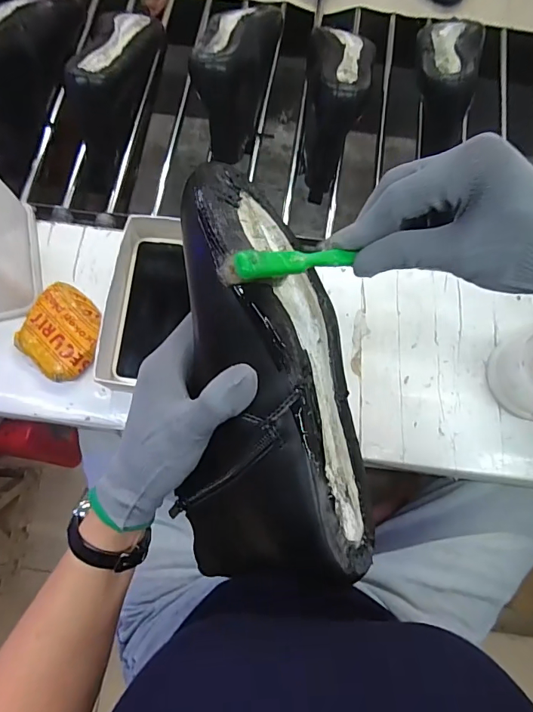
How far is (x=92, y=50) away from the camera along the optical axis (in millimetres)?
535

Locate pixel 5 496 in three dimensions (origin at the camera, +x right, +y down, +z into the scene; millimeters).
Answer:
(-627, 339, 1050)

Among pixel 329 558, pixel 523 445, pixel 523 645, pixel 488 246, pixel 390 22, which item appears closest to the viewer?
pixel 488 246

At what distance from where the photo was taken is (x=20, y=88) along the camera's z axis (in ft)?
1.84

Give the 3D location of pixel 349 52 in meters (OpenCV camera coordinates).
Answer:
(0.105, -0.384, 0.554)

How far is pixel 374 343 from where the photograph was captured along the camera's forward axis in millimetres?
499

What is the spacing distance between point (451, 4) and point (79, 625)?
36.61 inches

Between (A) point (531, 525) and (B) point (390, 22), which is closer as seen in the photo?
(A) point (531, 525)

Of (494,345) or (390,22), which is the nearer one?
(494,345)

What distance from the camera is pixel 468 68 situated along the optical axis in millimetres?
526

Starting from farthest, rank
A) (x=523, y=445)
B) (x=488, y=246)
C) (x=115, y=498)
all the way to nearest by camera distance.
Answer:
(x=523, y=445)
(x=115, y=498)
(x=488, y=246)

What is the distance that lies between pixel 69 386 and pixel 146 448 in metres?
0.25

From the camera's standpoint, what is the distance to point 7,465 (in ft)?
4.10

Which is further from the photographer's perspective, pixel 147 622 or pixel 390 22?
pixel 390 22

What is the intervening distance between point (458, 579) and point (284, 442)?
1.254 feet

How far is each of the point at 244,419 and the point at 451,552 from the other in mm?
385

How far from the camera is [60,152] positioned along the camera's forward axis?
0.62 metres

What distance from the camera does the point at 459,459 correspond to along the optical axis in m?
0.47

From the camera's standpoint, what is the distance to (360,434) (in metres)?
0.47

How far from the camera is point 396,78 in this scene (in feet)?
2.14

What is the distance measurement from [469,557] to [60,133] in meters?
0.77

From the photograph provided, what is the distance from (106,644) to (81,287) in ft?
1.18

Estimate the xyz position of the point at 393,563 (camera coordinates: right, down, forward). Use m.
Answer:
(0.149, 0.243, 0.511)
